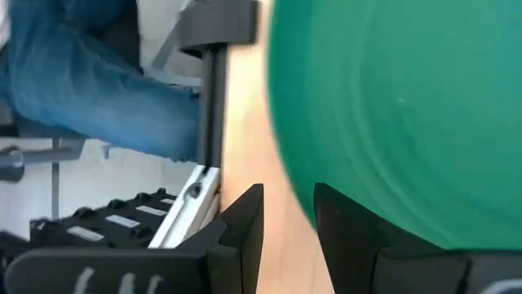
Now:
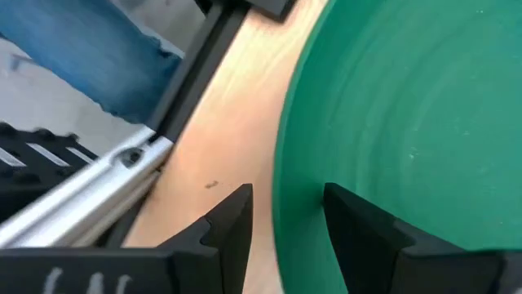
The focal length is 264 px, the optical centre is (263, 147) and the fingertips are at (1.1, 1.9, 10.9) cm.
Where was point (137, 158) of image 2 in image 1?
[199, 190]
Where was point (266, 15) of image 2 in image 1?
[240, 44]
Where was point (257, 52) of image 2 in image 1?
[246, 73]
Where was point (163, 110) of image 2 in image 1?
[203, 146]
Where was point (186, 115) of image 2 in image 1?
[219, 143]
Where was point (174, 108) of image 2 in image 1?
[210, 140]
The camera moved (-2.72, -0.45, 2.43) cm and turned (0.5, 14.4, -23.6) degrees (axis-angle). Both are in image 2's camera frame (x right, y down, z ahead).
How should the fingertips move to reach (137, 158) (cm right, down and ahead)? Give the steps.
Match in image 1: (199, 190)
Lens distortion: small
Without the rotation = (199, 190) rotated by (-0.5, -14.4, 23.6) degrees = (110, 150)
Parallax in x = 110 - 137 = -27 px
Pixels from centre = 110 - 263 = -153 px
Depth = (focal length * move right - pixels from centre * move ahead) / parallax = (264 * (-2.72) - (-153) * 2.43) / (-27) = (-718.08 - (-371.79)) / (-27) = -346.29 / (-27) = 12.8 cm
Right of the camera = (x - centre x) * depth / focal length = (137 - 263) * 12.8 / 264 = -6.1 cm
Down from the camera = (y - centre y) * depth / focal length = (158 - 147) * 12.8 / 264 = 0.5 cm
From the fingertips = (right, down, depth) - fingertips = (-6.1, 0.5, 12.8) - (1.1, 1.9, 10.9) = (-7.2, -1.4, 1.9) cm
Would the fingertips close on that exact spot? no
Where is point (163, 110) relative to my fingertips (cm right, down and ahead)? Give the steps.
Match in image 1: (203, 146)
Lens distortion: small
Without the rotation = (203, 146) rotated by (-0.5, -14.4, 23.6) degrees = (135, 108)
Parallax in x = 135 - 163 = -28 px
Pixels from centre = 135 - 263 = -128 px
Depth = (focal length * move right - pixels from centre * move ahead) / parallax = (264 * (-2.72) - (-128) * 2.43) / (-28) = (-718.08 - (-311.04)) / (-28) = -407.04 / (-28) = 14.5 cm
Right of the camera = (x - centre x) * depth / focal length = (163 - 263) * 14.5 / 264 = -5.5 cm
Down from the camera = (y - centre y) * depth / focal length = (110 - 147) * 14.5 / 264 = -2.0 cm
From the fingertips = (right, down, depth) - fingertips = (-5.5, -2.0, 14.5) - (1.1, 1.9, 10.9) = (-6.6, -3.9, 3.6) cm
Would the fingertips close on that exact spot? no
